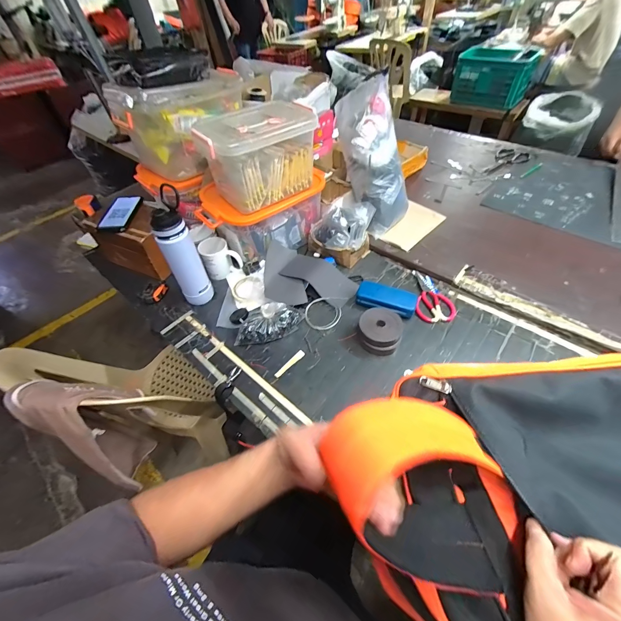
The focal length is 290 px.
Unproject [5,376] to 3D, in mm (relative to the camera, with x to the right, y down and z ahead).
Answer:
(-732, 159, 698)

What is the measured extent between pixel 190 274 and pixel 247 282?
153mm

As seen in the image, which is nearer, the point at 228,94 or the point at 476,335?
the point at 476,335

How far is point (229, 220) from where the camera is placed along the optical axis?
0.762m

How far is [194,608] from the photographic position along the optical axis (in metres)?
0.242

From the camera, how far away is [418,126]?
1.373 meters

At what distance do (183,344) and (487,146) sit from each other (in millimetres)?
1439

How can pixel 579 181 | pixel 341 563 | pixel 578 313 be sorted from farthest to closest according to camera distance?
pixel 579 181 → pixel 578 313 → pixel 341 563

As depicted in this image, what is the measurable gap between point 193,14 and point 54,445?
94.25 inches

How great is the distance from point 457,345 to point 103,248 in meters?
1.051

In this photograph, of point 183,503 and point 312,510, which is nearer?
point 183,503

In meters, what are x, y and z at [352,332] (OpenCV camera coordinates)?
(0.103, 0.055, 0.720)

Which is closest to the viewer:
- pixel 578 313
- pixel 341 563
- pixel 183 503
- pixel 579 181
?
pixel 183 503

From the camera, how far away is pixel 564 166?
1.113 m

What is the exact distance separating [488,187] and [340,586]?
49.81 inches

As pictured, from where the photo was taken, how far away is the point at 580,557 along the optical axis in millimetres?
260

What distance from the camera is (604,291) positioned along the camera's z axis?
0.737 metres

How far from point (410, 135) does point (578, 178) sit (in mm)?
697

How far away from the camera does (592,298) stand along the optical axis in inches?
28.67

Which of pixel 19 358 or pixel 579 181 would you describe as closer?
pixel 19 358

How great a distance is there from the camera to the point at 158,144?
31.25 inches

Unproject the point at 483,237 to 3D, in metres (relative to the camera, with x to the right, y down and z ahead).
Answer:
(0.542, -0.228, 0.911)

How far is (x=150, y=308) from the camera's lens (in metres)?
0.830
